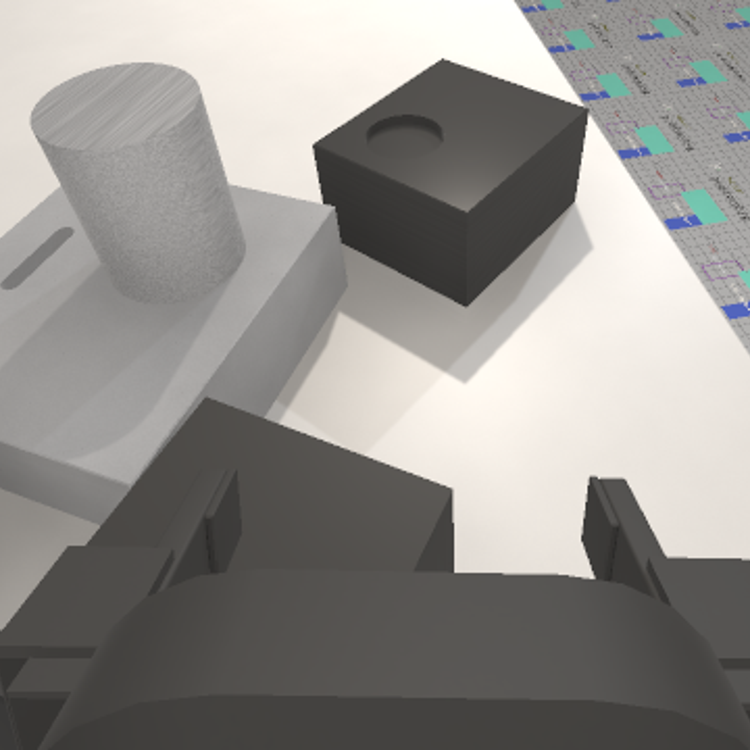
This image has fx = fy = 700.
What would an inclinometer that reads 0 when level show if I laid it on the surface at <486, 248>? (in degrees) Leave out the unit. 90
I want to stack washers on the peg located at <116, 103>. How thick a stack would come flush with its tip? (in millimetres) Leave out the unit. 55
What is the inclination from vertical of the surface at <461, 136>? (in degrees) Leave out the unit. 90
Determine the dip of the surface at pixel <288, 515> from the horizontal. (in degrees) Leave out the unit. 0
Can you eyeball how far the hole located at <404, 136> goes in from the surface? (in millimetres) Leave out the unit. 4
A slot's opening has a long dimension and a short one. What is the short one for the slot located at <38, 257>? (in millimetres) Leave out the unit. 7
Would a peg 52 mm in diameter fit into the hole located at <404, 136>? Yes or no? no
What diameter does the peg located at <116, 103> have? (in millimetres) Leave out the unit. 45
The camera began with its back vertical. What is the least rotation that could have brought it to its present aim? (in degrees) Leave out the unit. 50
